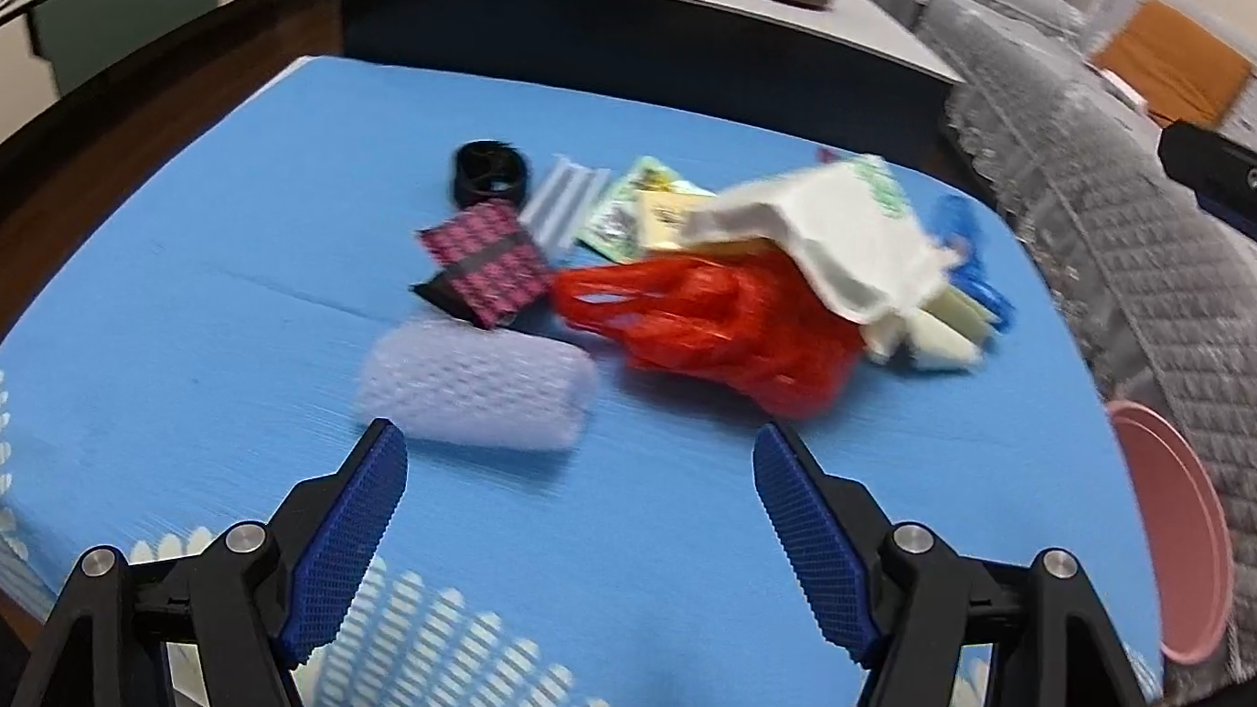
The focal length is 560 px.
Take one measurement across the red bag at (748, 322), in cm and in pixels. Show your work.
Actual size: about 12.1 cm
Edge pixels: (588, 268), (856, 359)
Size in pixels = sqrt((856 - 588)^2 + (359 - 268)^2) = 283 px
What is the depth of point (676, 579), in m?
0.18
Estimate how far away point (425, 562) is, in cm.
17.5
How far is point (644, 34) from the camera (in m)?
0.44
